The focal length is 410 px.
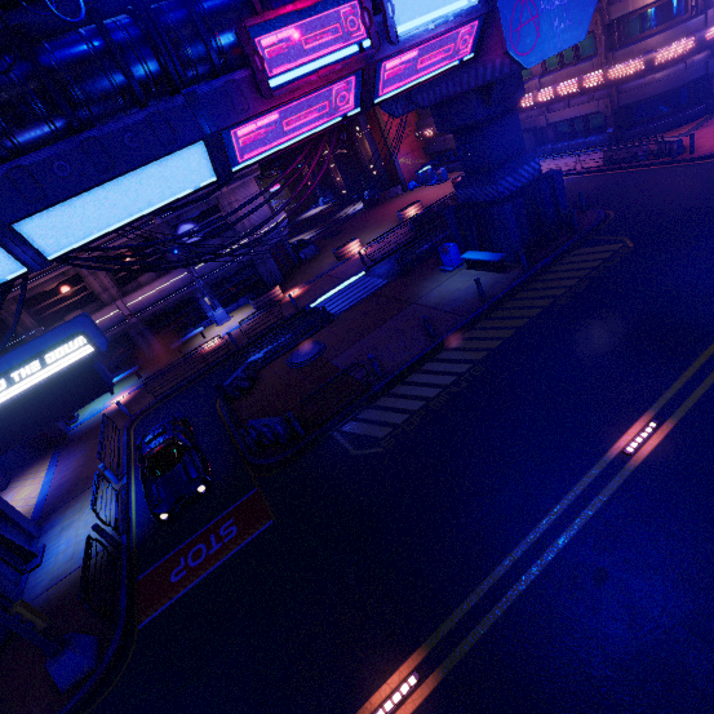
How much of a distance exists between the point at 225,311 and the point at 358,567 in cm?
2383

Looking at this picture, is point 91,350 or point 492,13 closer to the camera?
point 91,350

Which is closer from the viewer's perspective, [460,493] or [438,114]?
[460,493]

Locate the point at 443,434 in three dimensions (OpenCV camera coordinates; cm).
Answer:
(257, 227, 1220)

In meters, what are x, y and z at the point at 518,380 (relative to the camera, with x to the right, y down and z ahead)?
(5.03, 0.71, 12.70)

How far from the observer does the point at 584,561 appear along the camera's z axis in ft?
26.0

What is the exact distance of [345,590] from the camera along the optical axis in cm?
957

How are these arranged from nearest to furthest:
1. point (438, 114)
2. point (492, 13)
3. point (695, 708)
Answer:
1. point (695, 708)
2. point (492, 13)
3. point (438, 114)

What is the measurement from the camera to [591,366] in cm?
1187

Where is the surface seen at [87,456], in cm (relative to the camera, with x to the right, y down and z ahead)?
(-1335, 490, 2113)

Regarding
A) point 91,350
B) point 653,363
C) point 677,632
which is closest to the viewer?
point 677,632

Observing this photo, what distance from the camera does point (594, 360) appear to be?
1199 centimetres

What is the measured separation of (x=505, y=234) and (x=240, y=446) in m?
14.5

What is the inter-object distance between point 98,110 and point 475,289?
14550 mm

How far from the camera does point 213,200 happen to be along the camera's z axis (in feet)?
95.6

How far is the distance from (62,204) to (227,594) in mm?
10126

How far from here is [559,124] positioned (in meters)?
29.8

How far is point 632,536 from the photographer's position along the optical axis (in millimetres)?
7888

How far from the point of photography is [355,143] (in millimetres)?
43367

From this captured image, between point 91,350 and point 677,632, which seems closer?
point 677,632

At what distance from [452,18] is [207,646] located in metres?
17.9

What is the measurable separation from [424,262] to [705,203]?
504 inches

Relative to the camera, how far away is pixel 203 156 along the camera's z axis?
10.5m
